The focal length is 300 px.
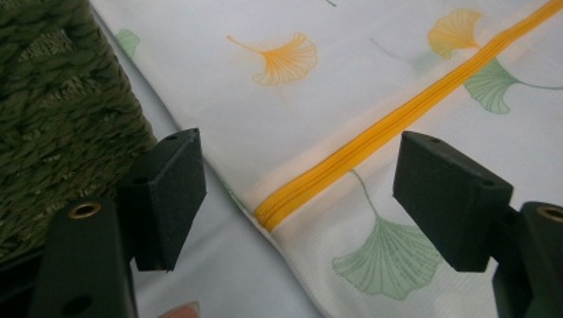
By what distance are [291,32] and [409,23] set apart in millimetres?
86

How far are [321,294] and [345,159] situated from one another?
6.7 centimetres

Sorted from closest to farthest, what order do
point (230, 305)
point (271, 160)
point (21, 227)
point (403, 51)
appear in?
point (21, 227), point (230, 305), point (271, 160), point (403, 51)

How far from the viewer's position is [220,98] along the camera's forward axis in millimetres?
169

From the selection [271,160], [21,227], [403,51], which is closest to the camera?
[21,227]

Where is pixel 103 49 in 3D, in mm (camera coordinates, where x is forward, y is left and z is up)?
(71, 43, 27)

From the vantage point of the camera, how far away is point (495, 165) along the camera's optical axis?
158 millimetres

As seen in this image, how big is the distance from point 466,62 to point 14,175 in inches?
9.48

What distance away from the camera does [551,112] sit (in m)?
0.178

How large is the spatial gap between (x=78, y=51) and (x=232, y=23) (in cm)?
14.9

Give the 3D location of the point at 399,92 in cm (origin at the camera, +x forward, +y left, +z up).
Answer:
(18.0, -7.2, 4.1)

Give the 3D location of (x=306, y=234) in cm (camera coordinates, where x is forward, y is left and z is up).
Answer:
(13.4, -1.1, -3.4)

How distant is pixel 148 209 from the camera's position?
0.071 metres

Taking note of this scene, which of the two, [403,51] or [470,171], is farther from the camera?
[403,51]

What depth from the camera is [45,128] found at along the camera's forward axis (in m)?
0.079

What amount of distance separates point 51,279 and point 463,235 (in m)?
0.090

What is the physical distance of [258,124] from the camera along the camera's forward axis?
162 millimetres

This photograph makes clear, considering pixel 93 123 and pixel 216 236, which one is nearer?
pixel 93 123

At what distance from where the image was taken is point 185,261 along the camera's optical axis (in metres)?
0.126

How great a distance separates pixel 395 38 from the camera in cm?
20.2

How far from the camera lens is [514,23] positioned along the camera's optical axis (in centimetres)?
22.2

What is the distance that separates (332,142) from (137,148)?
0.095 meters

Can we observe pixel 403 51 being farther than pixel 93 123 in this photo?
Yes
